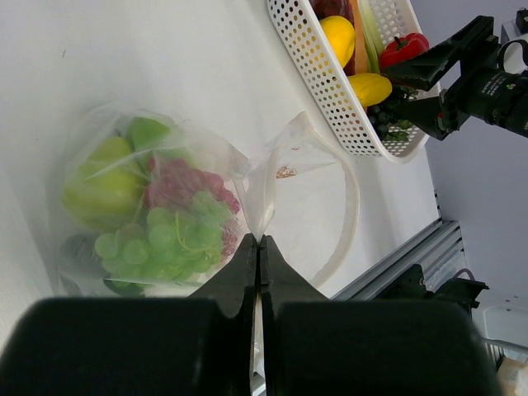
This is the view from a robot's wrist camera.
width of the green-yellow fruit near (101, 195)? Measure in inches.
Roughly 2.8in.
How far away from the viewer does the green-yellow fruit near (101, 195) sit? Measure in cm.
Roughly 27.1cm.
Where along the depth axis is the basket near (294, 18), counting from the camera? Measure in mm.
Roughly 415mm.
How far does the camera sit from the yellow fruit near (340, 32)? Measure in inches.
Roughly 16.3in.
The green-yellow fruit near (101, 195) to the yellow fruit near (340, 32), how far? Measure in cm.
Roughly 34.9cm.
